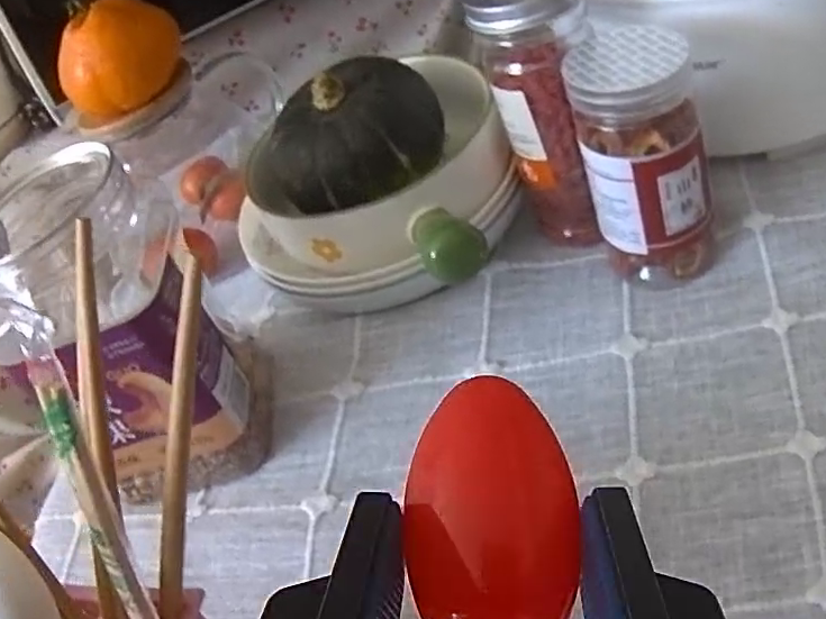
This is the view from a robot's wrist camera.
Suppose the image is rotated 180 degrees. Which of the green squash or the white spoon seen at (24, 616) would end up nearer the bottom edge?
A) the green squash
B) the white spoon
A
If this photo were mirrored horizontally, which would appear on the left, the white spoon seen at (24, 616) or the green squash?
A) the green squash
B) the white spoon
A
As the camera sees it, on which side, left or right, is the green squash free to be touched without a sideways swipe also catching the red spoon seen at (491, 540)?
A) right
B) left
B
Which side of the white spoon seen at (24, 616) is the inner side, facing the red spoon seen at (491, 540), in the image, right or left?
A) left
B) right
B
